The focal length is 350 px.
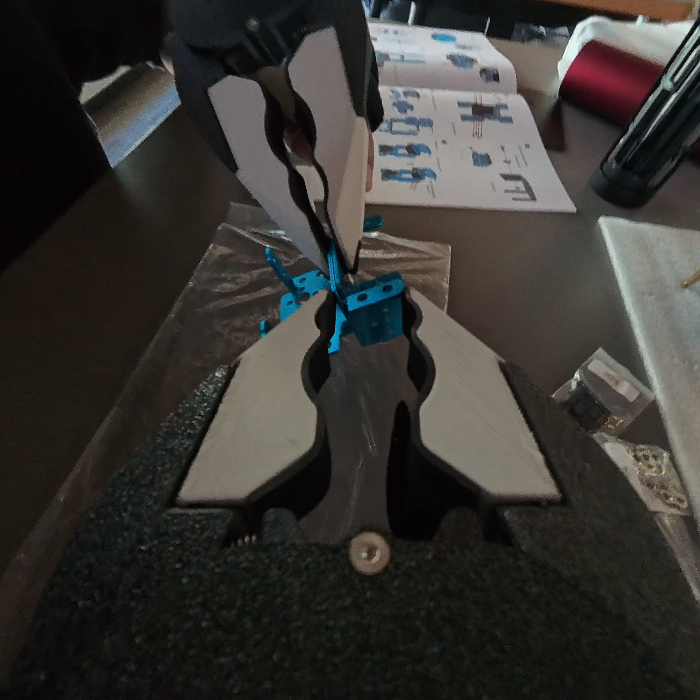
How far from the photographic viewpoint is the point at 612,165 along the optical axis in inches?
11.52

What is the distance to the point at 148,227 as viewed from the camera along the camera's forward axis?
271 mm

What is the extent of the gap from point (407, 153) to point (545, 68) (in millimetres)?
314

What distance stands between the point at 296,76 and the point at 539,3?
39.10 inches

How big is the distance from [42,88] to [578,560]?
1.238 ft

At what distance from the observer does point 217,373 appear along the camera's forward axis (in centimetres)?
9.3

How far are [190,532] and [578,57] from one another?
1.782ft

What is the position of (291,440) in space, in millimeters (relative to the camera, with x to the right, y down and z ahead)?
(-12, 18, 75)

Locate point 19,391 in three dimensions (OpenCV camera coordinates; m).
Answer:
(-0.176, 0.021, 0.206)

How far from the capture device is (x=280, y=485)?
68mm

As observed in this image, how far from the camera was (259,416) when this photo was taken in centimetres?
8.1

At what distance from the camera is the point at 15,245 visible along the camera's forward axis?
25.3cm

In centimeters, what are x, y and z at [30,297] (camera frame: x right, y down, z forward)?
(-20.0, -3.5, 23.7)

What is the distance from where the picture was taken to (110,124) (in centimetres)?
163.5

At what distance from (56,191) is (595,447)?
362 millimetres

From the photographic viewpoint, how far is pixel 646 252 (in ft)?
0.877

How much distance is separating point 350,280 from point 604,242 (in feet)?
0.841

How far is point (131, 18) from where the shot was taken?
0.292 meters
